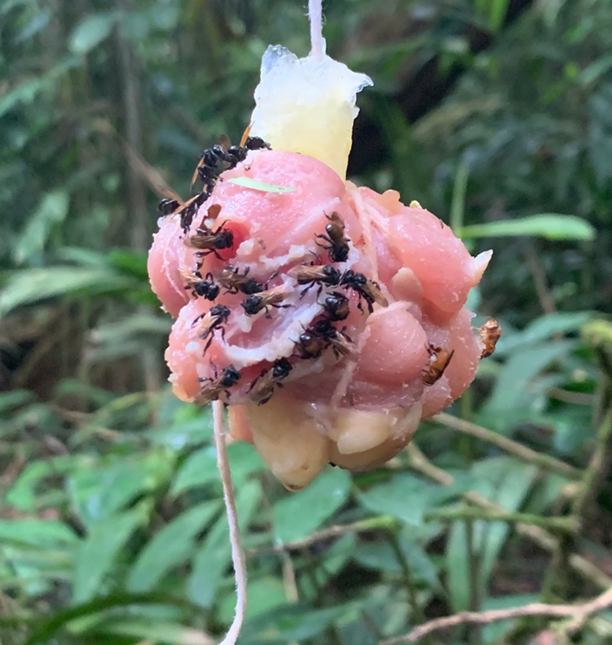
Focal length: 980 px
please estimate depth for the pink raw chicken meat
19.7 cm
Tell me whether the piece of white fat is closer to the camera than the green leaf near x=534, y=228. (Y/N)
Y
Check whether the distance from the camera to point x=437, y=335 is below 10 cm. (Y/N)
N
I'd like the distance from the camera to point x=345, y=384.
19.8 cm
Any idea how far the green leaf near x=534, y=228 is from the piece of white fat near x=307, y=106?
15.8 cm
